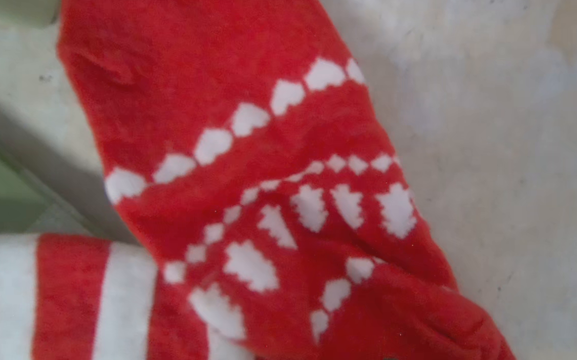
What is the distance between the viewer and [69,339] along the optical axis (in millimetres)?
102

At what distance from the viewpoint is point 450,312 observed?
86 millimetres

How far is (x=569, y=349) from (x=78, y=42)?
16.4 centimetres

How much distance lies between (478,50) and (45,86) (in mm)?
139

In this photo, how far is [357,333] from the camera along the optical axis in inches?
3.52

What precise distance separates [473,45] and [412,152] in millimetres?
36

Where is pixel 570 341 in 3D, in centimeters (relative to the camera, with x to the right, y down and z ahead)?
(9.0, 4.8, 9.8)

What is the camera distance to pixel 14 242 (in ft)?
0.37

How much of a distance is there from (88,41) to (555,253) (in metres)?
0.14

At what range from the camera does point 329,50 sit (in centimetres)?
8.8

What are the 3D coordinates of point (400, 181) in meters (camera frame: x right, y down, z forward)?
(0.030, 0.000, 0.088)

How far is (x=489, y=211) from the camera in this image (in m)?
0.10

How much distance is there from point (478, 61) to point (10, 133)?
15.3cm

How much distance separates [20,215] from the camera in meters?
0.12

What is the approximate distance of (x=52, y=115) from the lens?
0.13 metres

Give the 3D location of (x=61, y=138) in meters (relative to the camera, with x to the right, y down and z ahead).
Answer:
(-0.072, -0.013, 0.126)

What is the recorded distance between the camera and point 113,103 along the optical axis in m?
0.10

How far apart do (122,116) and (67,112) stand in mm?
43
